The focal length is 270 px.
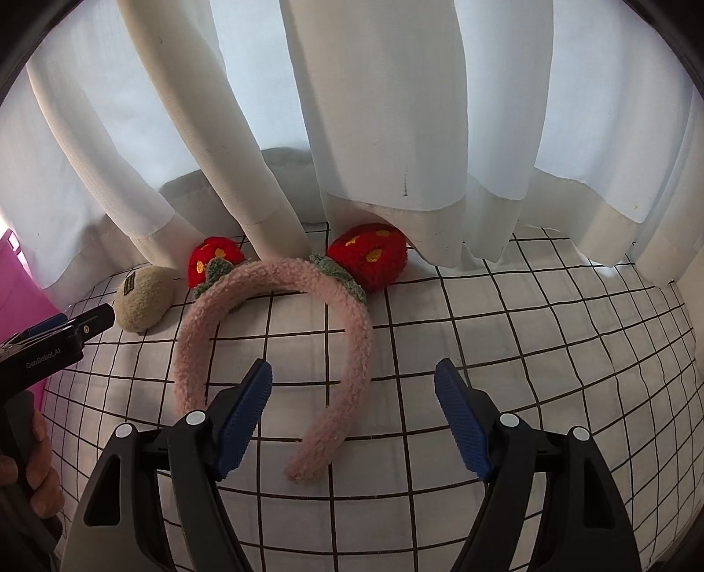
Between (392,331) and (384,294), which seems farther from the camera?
(384,294)

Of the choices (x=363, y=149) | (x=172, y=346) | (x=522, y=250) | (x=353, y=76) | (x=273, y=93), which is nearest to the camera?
(x=353, y=76)

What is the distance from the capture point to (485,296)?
0.21 metres

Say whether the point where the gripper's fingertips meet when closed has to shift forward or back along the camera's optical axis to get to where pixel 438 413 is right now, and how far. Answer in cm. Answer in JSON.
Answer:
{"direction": "forward", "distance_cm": 2.9}

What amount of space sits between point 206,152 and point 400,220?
0.445 ft

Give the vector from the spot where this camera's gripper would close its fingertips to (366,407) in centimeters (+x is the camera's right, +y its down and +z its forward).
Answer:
(0.7, 3.4, 3.8)

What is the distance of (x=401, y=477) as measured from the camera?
0.14 metres

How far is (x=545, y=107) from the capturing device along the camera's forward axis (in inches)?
4.22

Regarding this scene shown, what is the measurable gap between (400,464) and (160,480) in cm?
18.3

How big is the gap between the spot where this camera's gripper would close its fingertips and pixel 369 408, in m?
0.05

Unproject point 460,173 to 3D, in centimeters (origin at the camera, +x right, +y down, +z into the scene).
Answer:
(6.7, -7.9, 14.7)

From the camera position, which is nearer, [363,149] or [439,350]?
[363,149]

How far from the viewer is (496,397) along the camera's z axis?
0.16 m

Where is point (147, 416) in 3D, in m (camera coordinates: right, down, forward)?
(-0.176, 0.100, 0.165)

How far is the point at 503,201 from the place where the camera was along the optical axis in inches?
6.71

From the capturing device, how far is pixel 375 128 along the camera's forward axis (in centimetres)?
11.9

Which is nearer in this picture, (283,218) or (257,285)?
(283,218)

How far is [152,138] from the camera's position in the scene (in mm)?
171

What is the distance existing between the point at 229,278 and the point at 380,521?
0.670 feet

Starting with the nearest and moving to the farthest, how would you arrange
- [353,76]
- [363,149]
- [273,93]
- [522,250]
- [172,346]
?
[353,76] < [363,149] < [273,93] < [172,346] < [522,250]

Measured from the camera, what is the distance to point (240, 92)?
0.17 metres

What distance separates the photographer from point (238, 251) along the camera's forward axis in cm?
22.3

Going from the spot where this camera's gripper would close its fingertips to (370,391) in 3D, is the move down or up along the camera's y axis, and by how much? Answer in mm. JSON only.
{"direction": "down", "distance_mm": 25}

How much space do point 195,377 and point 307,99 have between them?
0.20 m

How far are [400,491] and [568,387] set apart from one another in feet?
0.47

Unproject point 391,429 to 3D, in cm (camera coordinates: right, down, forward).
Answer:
(2.4, 8.2, 15.7)

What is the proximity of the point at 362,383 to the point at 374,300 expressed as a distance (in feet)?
0.26
